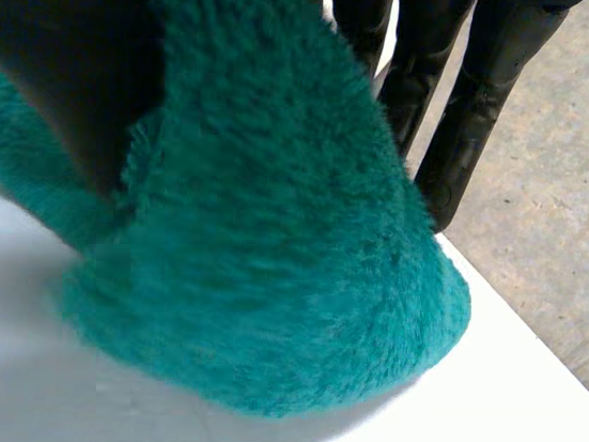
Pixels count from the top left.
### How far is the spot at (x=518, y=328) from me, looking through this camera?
Roughly 19.1 inches from the viewpoint.

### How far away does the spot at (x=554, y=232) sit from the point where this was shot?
About 21.8 inches.

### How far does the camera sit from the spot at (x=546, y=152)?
23.0 inches, roughly.

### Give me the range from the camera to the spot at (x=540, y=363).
Close to 16.2 inches.

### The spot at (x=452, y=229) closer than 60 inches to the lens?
Yes

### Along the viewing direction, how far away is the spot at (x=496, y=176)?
Depth: 24.5 inches.

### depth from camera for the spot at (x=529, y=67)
About 24.7 inches from the camera.

